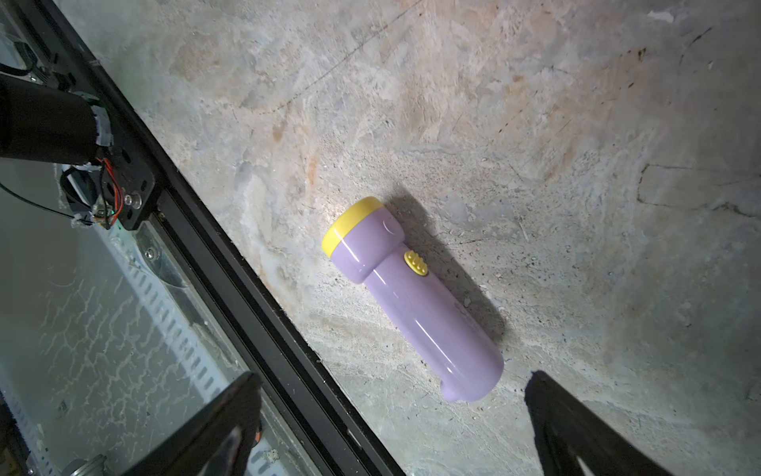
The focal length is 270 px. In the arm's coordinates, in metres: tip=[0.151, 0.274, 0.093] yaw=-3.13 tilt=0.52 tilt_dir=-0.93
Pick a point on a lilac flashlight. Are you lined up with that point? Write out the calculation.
Lilac flashlight: at (415, 297)
Going straight down, the gripper lands at: (420, 330)
Gap right in the picture ≈ -0.003 m
Gap up in the picture ≈ 0.016 m
Picture right, in the arm's axes = (cos(yaw), sin(yaw)) = (cos(-3.13), sin(-3.13)) = (-1.000, -0.012)
Picture up, in the arm's axes = (-sin(yaw), cos(yaw)) = (0.012, -1.000)
Move = gap right × picture right + gap up × picture up = -0.003 × (-1.000, -0.012) + 0.016 × (0.012, -1.000) = (0.003, -0.016) m
New position = tip + move = (0.151, 0.274) + (0.003, -0.016) = (0.154, 0.258) m
Length of the move = √(0.003² + (-0.016)²) = 0.016 m
Lined up (within 0.02 m)? 0.016 < 0.02, so yes
